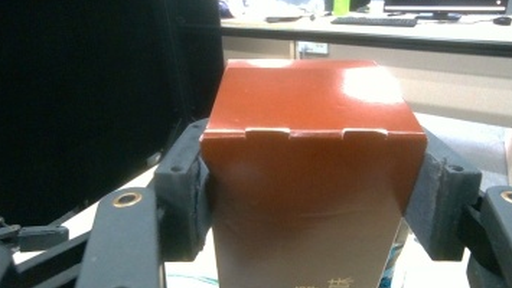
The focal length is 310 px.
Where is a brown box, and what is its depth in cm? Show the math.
Position in the image: (315, 140)
Edge pixels: (211, 174), (416, 174)
Apparent size = 416 - 211 = 205 px
True size: about 5.2 cm
Depth = focal length * true size / apparent size = 310 * 5.2 / 205 = 7.9 cm
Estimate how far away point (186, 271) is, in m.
0.43
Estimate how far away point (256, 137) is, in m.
0.07
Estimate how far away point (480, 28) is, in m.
1.40
